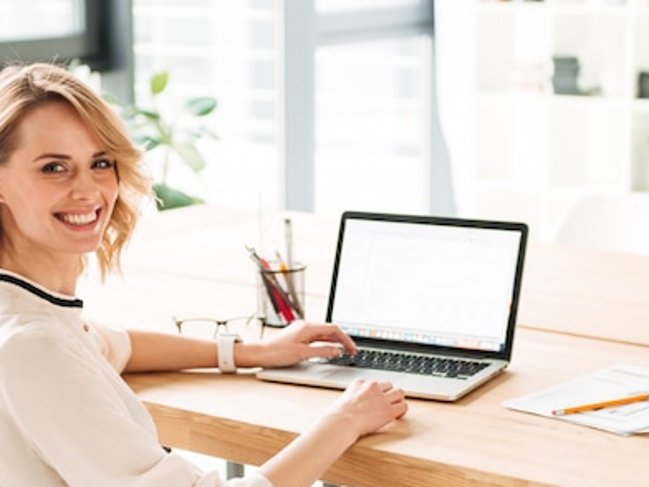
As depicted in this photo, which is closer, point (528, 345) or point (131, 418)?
point (131, 418)

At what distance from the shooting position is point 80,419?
1666 millimetres

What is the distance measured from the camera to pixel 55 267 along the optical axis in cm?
188

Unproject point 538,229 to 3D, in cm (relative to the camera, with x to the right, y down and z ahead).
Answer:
(85, -6, 580)

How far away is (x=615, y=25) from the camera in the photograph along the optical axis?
556 cm

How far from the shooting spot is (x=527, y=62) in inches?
226

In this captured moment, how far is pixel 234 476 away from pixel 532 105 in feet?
9.28

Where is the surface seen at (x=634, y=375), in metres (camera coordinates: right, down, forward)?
(0.46, 0.20, 2.17)

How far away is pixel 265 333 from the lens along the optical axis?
243 centimetres

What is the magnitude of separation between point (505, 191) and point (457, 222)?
365 centimetres

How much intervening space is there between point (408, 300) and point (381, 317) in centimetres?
5

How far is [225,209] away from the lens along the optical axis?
3620mm

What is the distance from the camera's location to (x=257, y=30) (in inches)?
228

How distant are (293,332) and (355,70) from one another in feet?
13.7

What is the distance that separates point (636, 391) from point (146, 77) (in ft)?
12.0

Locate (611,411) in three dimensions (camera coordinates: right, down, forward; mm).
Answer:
(392, 230, 1993)

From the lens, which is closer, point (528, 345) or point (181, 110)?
point (528, 345)

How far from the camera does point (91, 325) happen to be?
7.24 feet

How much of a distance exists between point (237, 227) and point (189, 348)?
3.92 ft

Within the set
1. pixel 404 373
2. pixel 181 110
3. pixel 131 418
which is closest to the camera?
pixel 131 418

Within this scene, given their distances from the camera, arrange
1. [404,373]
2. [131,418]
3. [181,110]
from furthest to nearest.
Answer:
[181,110], [404,373], [131,418]

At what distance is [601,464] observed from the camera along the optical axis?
5.87 feet

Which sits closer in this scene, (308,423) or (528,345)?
(308,423)
